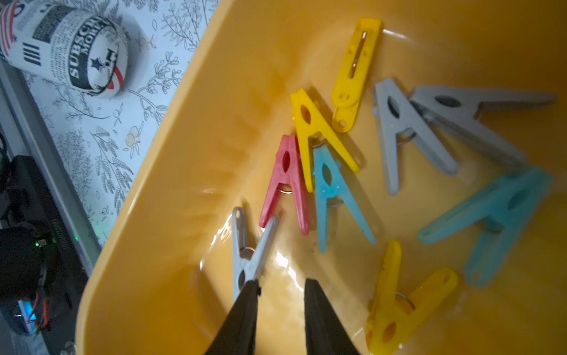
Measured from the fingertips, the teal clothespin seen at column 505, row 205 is 0.108 meters away.
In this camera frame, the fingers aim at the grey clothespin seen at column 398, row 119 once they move up.
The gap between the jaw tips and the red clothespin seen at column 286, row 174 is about 0.057 meters.
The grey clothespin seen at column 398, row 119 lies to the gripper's right.
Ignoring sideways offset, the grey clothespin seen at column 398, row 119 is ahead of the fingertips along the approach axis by 0.043 meters.
